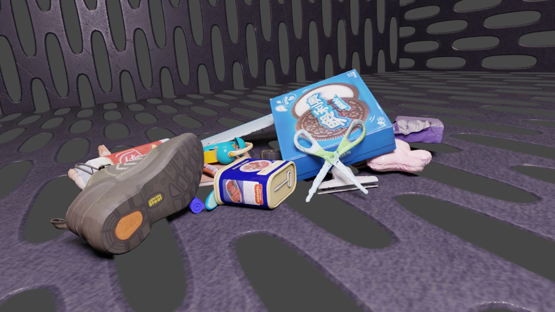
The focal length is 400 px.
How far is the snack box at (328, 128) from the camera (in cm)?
77.0
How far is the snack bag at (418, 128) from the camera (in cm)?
83.8
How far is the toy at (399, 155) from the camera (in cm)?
71.9
